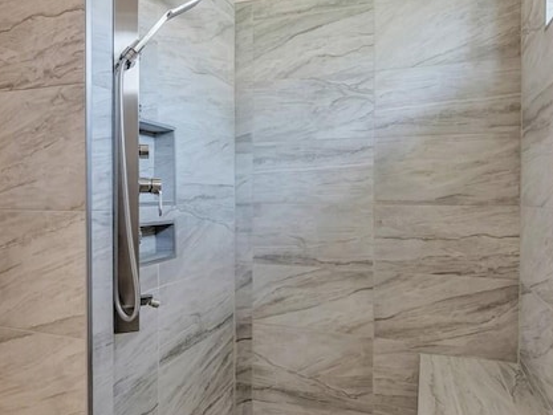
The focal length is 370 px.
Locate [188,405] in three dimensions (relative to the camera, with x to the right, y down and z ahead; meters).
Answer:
(-0.38, 0.87, 1.64)

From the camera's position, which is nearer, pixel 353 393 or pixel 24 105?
pixel 24 105

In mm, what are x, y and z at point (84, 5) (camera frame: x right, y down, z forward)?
(-542, -572, 1066)

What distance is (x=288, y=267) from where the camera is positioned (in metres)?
1.90

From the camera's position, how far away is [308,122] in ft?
6.03

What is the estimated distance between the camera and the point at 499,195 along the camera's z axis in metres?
1.52

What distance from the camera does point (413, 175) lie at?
1.66 m

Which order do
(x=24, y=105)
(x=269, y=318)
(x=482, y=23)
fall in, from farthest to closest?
1. (x=269, y=318)
2. (x=482, y=23)
3. (x=24, y=105)

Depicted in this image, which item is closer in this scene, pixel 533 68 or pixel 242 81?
pixel 533 68

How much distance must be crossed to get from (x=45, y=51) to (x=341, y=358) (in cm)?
171

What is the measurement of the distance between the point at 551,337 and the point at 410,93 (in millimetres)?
1108

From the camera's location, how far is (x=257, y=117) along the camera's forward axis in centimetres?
193

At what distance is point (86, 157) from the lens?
107cm

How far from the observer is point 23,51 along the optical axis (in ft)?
3.75

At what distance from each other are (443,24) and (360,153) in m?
0.67

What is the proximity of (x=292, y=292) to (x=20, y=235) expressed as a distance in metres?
1.18

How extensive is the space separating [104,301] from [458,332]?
4.72 feet

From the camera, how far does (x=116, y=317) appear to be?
1.19m

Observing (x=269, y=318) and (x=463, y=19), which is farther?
(x=269, y=318)

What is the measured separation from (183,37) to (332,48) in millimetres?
702

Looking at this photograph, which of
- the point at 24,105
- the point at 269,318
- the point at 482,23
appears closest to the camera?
the point at 24,105

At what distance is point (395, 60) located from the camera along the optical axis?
1.67 metres

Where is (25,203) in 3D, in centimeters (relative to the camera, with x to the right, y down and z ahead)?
(-75, -1, 115)
